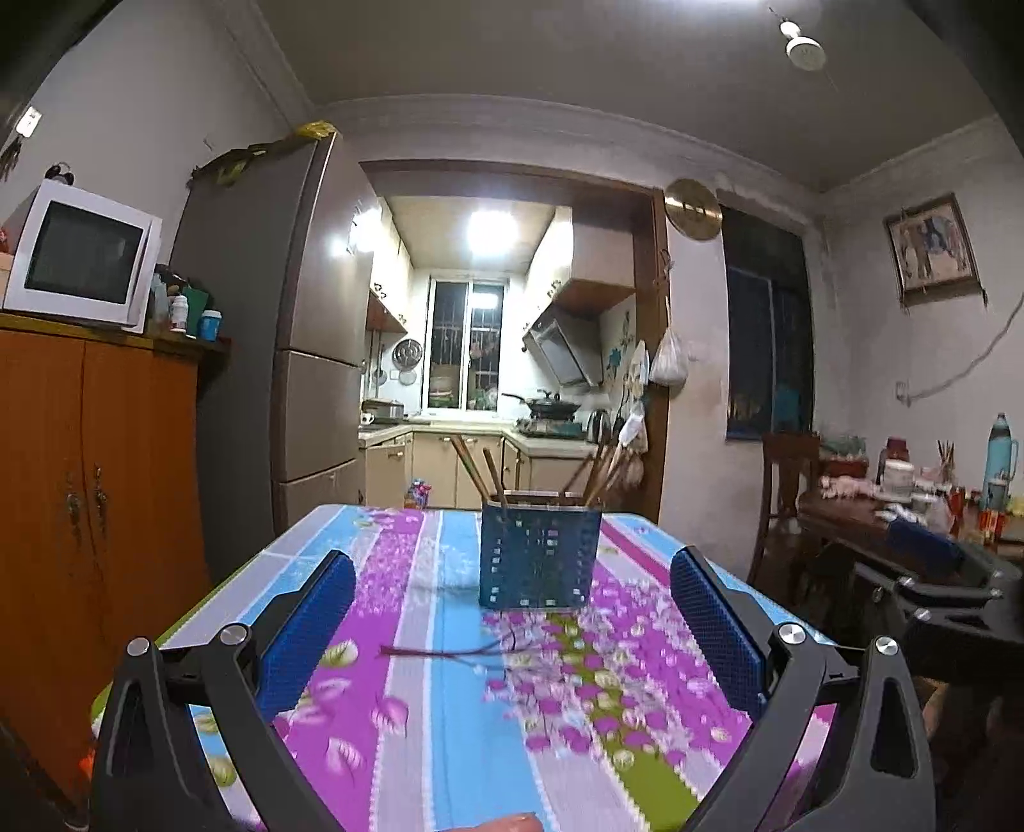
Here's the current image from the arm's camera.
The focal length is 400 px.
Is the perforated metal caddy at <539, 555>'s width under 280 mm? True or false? true
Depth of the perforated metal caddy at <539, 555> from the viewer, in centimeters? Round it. Around 46 cm.
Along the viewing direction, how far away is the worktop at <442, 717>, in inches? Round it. Maybe 10 in.
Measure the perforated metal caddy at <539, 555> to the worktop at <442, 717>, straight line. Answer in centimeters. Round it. About 23 cm apart.
